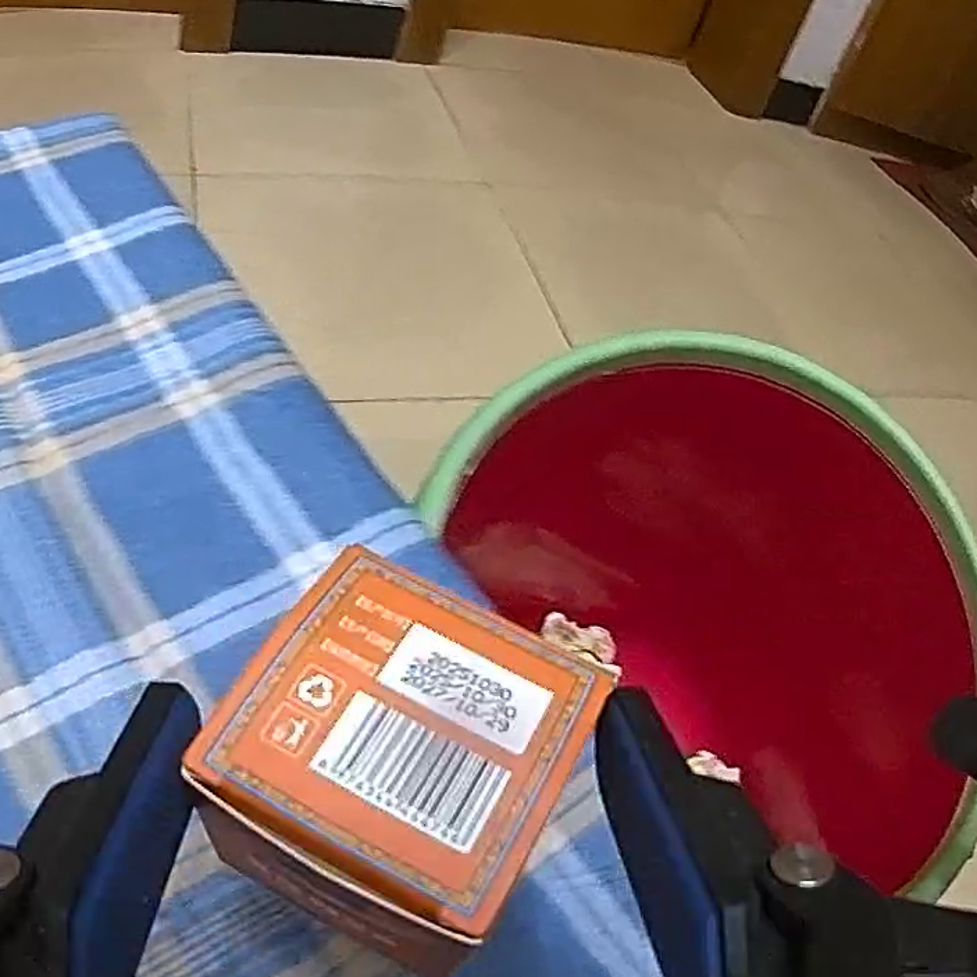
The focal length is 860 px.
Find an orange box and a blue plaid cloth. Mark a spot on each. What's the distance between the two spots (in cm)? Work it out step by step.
Orange box: pixel (382, 770), depth ~ 10.0 cm
Blue plaid cloth: pixel (11, 463), depth ~ 21.7 cm
Difference across the image ~ 11.3 cm
Depth difference = 21.7 - 10.0 = 11.7 cm
Distance = sqrt(difference across the image**2 + depth difference**2) = sqrt(11.3**2 + 11.7**2) = 16.3 cm
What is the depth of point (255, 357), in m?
0.258
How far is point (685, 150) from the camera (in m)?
1.699
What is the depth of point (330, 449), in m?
0.243
